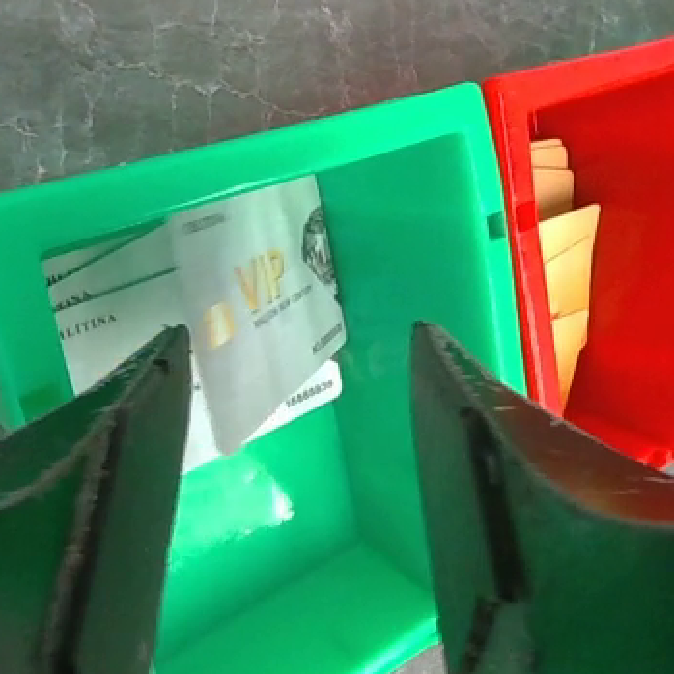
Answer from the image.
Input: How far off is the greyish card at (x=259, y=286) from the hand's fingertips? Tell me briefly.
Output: Approximately 2.5 in.
